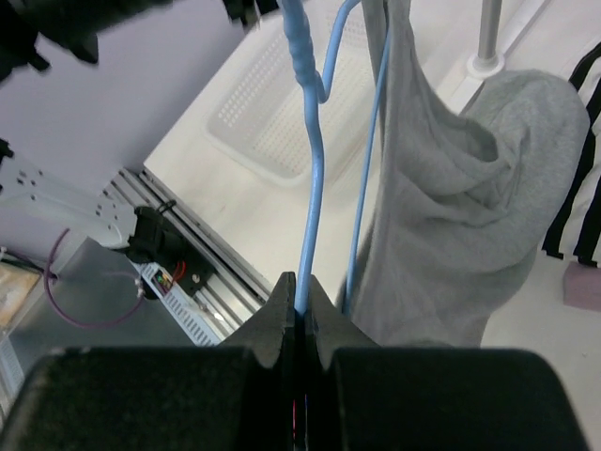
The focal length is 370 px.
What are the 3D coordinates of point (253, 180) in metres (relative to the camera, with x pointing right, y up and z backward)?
(-0.098, 0.094, -0.709)

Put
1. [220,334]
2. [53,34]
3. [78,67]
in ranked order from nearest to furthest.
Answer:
1. [53,34]
2. [220,334]
3. [78,67]

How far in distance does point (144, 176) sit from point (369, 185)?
54.0 cm

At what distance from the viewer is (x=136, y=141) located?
2.842 ft

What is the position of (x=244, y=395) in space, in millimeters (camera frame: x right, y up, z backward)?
(-6, -16, -35)

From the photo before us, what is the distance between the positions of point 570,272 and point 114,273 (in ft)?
2.626

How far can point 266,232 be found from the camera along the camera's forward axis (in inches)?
25.86

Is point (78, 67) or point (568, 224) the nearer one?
point (568, 224)

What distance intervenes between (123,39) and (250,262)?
0.518 metres

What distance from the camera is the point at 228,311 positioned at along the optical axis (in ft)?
2.069

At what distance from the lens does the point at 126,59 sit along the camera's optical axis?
0.751m

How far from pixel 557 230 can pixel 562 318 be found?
10.9 centimetres

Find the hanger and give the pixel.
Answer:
[316, 188]

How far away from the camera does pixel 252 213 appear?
26.89 inches

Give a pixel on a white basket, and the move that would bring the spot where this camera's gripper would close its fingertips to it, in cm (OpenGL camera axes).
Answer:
[282,122], offset (-4.2, 23.0, -57.5)

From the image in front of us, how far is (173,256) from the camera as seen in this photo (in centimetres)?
67.6

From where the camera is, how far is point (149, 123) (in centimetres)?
86.4

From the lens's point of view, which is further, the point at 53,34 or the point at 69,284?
the point at 69,284

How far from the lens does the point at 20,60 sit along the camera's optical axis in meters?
0.218
